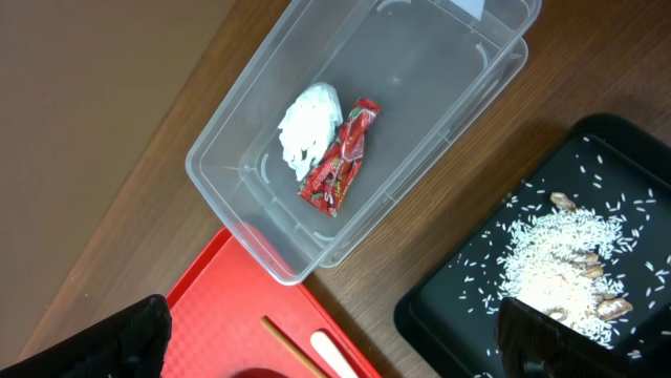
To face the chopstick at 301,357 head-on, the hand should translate 3.9 centimeters left and 28.7 centimeters down.
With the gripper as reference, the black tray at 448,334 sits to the right.
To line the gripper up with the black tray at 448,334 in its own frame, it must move 21.5 centimeters down.
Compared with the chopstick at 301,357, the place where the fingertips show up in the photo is higher.
